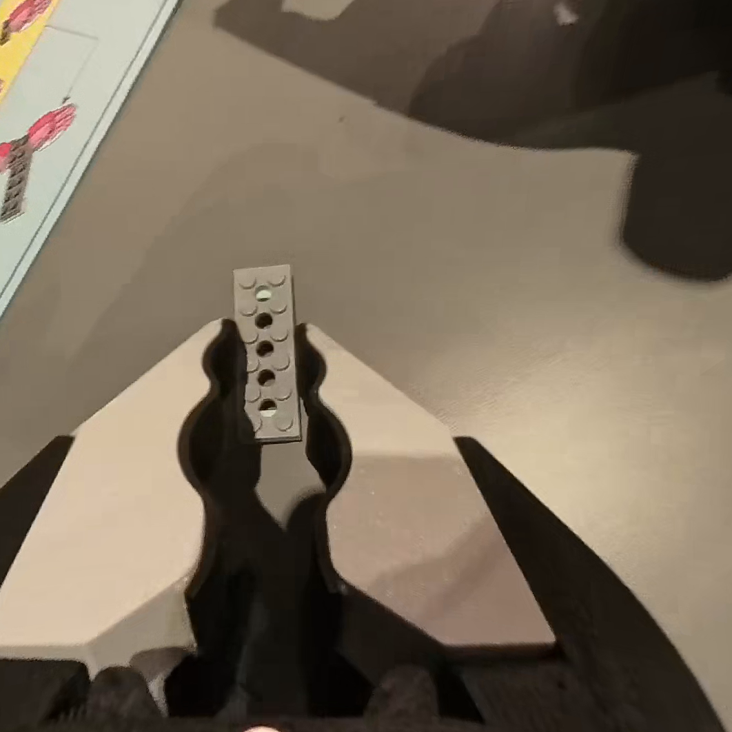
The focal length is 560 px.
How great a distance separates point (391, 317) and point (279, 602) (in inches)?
3.18

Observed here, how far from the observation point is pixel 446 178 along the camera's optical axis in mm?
163

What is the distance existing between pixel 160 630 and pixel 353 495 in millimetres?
34

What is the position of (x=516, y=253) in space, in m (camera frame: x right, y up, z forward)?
(0.038, 0.029, 0.155)

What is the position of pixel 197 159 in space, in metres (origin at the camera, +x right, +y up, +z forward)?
(-0.055, 0.067, 0.177)

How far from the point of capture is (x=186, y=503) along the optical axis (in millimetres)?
78

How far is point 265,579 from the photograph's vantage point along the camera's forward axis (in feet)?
0.461

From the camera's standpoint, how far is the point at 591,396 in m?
0.143

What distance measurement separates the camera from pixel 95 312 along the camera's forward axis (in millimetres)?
168

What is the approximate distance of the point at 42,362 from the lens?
0.545 ft

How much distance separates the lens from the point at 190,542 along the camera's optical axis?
7.2 centimetres

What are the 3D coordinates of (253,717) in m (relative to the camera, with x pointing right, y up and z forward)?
(-0.028, -0.088, 0.132)

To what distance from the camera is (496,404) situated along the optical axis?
14.5cm

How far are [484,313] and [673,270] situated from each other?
0.141 feet

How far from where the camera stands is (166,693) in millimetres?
135
